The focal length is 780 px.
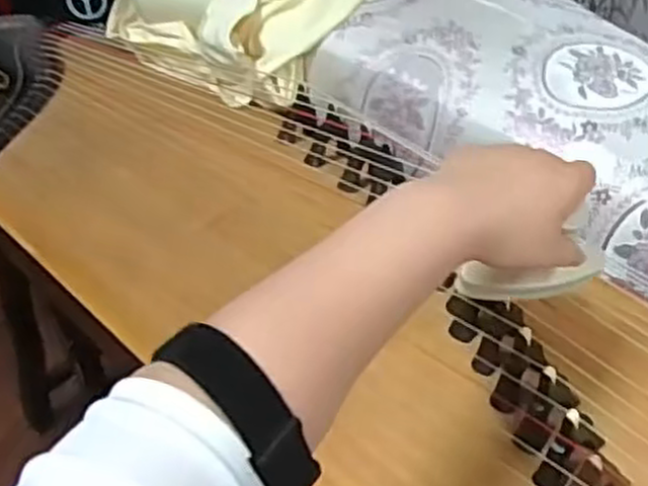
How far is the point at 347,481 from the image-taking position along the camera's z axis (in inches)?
20.07

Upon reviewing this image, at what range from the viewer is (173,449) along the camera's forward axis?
26.1cm

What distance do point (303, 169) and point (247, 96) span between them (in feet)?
0.618

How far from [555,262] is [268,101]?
0.547 metres

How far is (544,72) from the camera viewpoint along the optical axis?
0.735 meters

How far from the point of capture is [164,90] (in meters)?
0.916

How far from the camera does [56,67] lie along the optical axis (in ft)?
3.322

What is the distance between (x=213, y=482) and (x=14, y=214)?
635mm

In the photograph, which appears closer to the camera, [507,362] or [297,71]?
[507,362]

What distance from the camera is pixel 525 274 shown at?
472mm

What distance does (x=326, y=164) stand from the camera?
0.753m

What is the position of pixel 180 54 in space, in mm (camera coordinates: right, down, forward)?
(-173, -234, 1005)

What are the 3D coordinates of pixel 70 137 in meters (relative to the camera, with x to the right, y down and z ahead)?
(-0.265, -0.113, 0.884)

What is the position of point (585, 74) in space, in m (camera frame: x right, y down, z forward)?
(0.255, -0.165, 0.732)

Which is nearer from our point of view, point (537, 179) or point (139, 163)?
point (537, 179)

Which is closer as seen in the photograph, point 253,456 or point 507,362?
point 253,456

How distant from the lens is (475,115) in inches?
29.21

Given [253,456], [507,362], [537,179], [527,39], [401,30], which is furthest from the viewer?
[401,30]

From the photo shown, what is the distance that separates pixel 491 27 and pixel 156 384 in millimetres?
620

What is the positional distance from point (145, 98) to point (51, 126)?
0.345 ft

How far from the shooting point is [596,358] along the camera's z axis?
1.690ft

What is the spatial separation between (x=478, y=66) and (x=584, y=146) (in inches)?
6.20

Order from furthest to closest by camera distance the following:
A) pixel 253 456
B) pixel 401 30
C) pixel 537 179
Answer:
pixel 401 30 → pixel 537 179 → pixel 253 456
